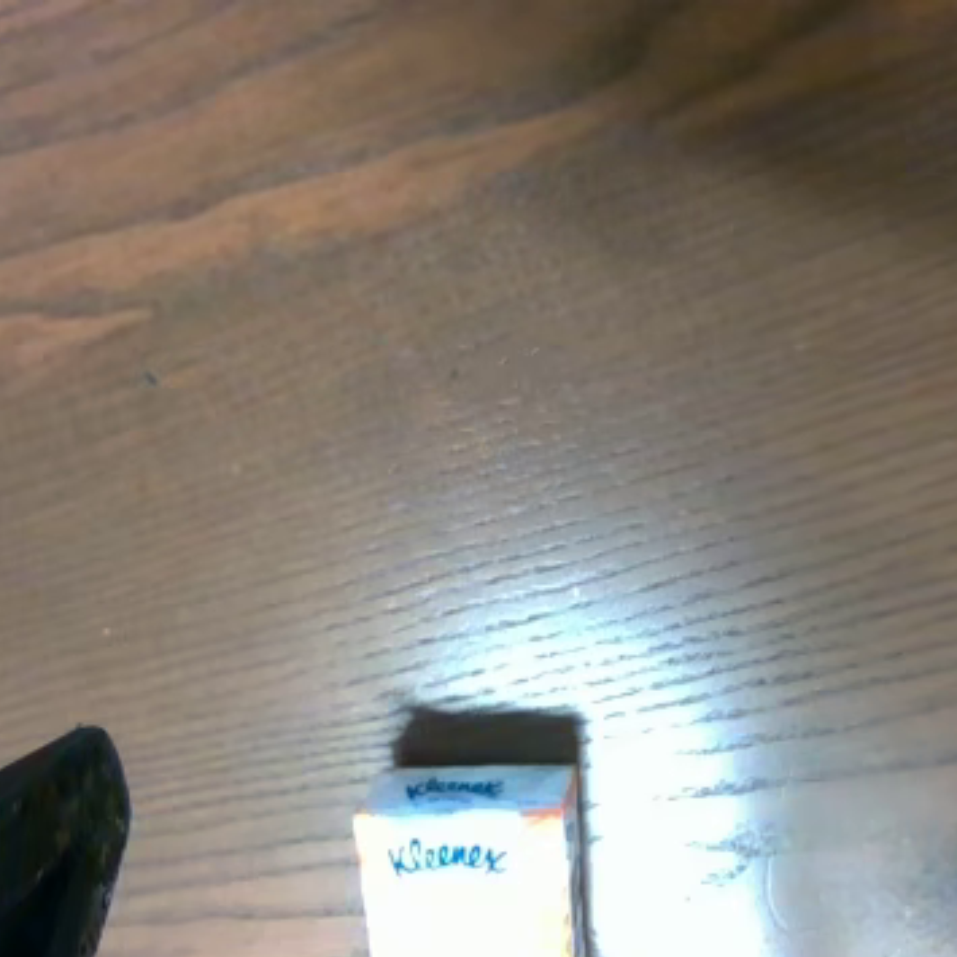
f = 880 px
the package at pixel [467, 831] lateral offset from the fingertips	left 2.1cm
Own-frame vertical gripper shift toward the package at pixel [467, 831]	down
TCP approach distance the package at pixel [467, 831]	8.3cm
